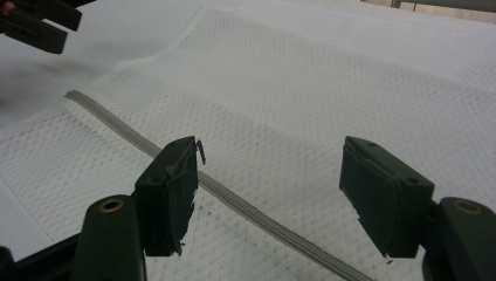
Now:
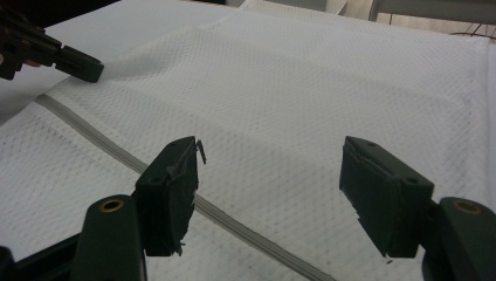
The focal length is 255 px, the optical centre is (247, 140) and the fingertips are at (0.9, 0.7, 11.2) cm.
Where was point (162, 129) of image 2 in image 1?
[187, 120]
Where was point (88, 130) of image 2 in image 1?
[113, 121]
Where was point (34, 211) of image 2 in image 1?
[60, 200]
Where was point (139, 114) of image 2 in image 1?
[164, 104]
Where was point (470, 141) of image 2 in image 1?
out of view
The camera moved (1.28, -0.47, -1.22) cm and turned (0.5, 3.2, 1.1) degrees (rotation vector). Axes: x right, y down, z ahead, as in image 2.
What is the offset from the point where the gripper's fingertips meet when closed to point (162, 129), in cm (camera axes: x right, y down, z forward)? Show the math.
Match in image 1: (187, 120)
Lens distortion: small
With the camera's turn undone = (187, 120) rotated by (-0.5, -3.2, -1.1) degrees = (171, 123)
Parallax in x = 171 − 162 = 9 px, too small to triangulate
Depth by eye ≈ 25.0 cm
Right of the camera = (x − centre x) × depth / focal length = (162 − 247) × 25.0 / 255 = -8.3 cm
Down from the camera = (y − centre y) × depth / focal length = (129 − 140) × 25.0 / 255 = -1.1 cm
From the fingertips = (right, down, depth) − fingertips = (-8.3, -1.1, 25.0) − (0.9, 0.7, 11.2) = (-9.2, -1.8, 13.8) cm
If I closed now, would that point be between the fingertips? no
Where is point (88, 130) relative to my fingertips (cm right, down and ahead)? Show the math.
Match in image 1: (113, 121)
Lens distortion: small
With the camera's turn undone = (113, 121) rotated by (-0.5, -3.2, -1.1) degrees = (94, 125)
Parallax in x = 94 − 88 = 6 px, too small to triangulate
Depth by eye ≈ 25.2 cm
Right of the camera ≈ -15.9 cm
Down from the camera ≈ -1.0 cm
From the fingertips = (right, down, depth) − fingertips = (-15.9, -1.0, 25.2) − (0.9, 0.7, 11.2) = (-16.8, -1.7, 14.0) cm
If I closed now, would that point be between the fingertips? no
